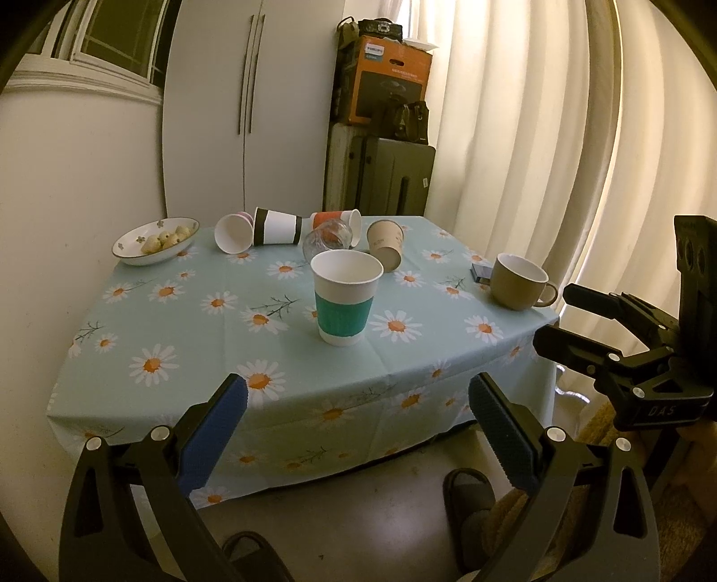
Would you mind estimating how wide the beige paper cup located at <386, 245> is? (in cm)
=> 5.7 cm wide.
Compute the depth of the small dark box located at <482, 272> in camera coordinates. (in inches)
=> Looks like 19.7 in.
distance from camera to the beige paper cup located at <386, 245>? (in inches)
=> 17.6 in.
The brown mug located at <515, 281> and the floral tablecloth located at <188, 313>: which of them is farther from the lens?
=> The brown mug.
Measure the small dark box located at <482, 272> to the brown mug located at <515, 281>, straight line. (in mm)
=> Approximately 117 mm.
